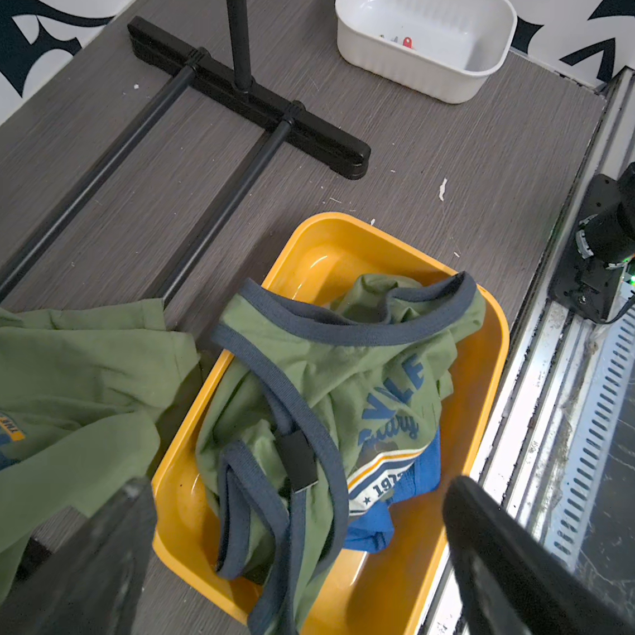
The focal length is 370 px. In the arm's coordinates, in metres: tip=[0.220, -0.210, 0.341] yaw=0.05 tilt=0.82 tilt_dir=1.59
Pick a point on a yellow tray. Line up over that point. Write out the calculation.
Yellow tray: at (377, 589)
Spot straight below the gripper: (286, 456)
Offset right in the image ≈ 0.085 m
Offset up in the image ≈ -0.114 m
Image right, in the arm's axes = (cos(yaw), sin(yaw)) = (cos(0.05), sin(0.05)) = (0.999, 0.050)
Image up, in the arm's axes = (-sin(yaw), cos(yaw)) = (-0.050, 0.999)
Move = offset right * image right + offset up * image up = 0.085 * (0.999, 0.050) + (-0.114) * (-0.050, 0.999) = (0.091, -0.110) m
Goal = tip + move = (0.220, -0.210) + (0.091, -0.110) = (0.311, -0.320) m
Distance to move = sqrt(0.091^2 + (-0.110)^2) = 0.143 m
Lined up already (within 0.02 m)? 0.143 >= 0.02, so no
